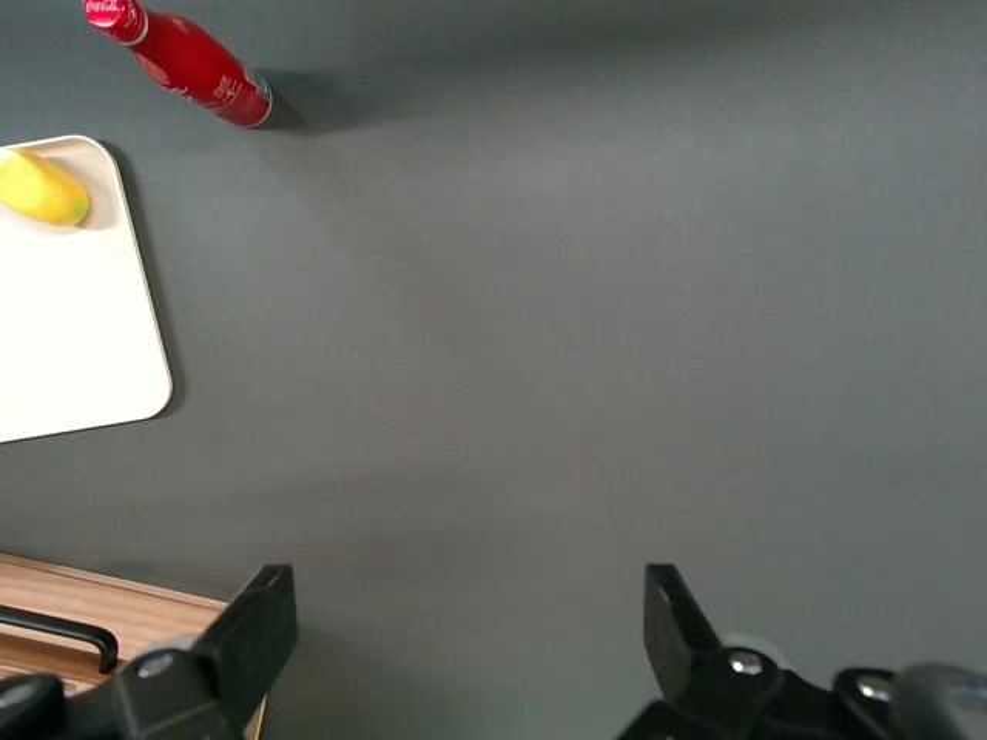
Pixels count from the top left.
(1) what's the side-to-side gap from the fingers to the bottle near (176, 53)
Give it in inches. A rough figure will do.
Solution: Probably 9 in to the left.
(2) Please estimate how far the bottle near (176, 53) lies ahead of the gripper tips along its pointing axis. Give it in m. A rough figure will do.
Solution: Still 0.29 m.
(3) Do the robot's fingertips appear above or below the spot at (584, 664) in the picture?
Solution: In the picture, the robot's fingertips are above the spot at (584, 664).
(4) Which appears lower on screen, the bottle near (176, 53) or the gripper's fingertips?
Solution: In the photo, the gripper's fingertips appear lower than the bottle near (176, 53).
